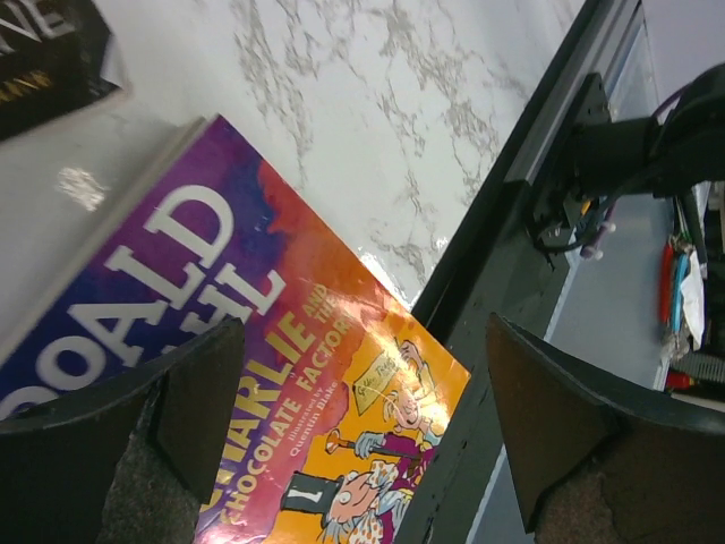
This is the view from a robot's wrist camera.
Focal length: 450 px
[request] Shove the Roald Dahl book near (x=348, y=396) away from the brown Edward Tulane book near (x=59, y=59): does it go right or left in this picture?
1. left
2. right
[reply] 2
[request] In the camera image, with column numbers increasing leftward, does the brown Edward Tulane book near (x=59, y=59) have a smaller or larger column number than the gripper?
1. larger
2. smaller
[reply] 1
